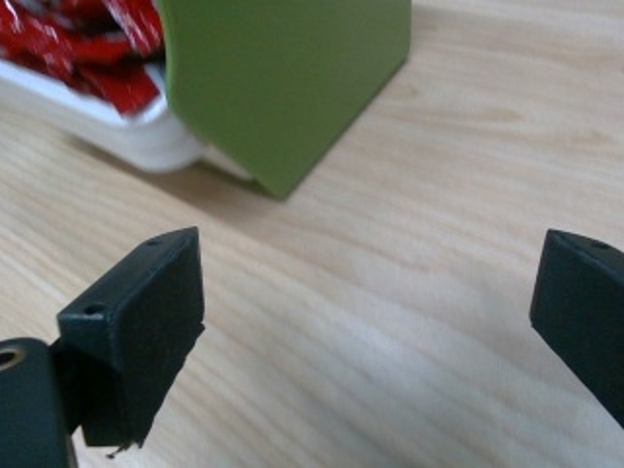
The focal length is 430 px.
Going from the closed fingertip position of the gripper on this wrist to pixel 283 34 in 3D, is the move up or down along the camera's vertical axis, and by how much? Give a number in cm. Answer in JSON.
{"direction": "up", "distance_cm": 7.1}

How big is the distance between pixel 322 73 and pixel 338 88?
0.016 metres

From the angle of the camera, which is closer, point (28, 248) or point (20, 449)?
point (20, 449)

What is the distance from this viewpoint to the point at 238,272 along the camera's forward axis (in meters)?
0.158

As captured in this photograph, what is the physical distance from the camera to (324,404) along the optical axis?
124 mm

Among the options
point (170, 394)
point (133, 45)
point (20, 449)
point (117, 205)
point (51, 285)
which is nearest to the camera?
point (20, 449)

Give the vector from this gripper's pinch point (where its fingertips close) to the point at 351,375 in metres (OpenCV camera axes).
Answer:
(0.000, 0.036, 0.016)

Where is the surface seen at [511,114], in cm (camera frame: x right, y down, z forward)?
(9.2, -5.5, 19.1)

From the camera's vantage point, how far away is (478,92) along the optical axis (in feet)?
0.670

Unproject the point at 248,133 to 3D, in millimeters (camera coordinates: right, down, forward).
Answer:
(-21, -33, 140)

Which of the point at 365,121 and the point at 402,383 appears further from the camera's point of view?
the point at 365,121

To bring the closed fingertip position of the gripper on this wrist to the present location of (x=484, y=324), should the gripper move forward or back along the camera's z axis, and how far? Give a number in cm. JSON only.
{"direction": "forward", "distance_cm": 1.9}

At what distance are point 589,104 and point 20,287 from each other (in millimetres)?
254

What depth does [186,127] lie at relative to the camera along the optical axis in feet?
0.399

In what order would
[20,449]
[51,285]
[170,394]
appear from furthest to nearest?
[51,285], [170,394], [20,449]

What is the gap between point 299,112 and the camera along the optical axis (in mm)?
159

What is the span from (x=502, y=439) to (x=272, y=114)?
121 mm

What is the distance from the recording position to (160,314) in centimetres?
7.6

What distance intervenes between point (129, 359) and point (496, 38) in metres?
0.247

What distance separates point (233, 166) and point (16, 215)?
119 millimetres

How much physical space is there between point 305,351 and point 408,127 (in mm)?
116

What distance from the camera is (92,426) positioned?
6.6 centimetres

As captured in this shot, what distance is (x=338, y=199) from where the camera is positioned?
173 millimetres

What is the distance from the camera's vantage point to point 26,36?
131 millimetres

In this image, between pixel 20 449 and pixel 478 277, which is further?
pixel 478 277

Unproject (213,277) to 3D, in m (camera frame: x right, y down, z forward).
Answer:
(-0.036, 0.016, 0.158)

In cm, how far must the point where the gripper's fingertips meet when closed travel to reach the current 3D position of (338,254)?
4.4
